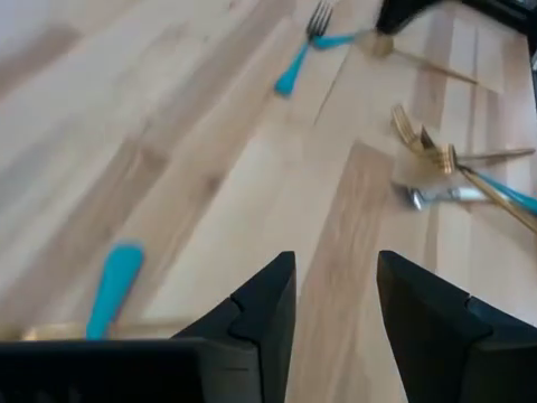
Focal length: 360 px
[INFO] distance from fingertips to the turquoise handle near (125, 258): 18 cm.
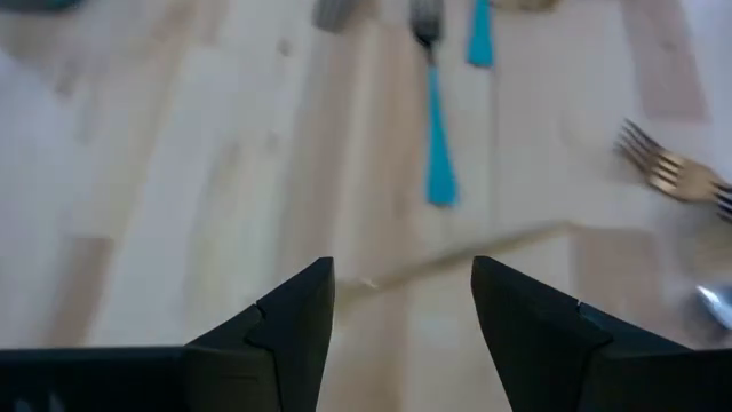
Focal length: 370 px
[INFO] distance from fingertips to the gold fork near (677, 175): 20 cm.
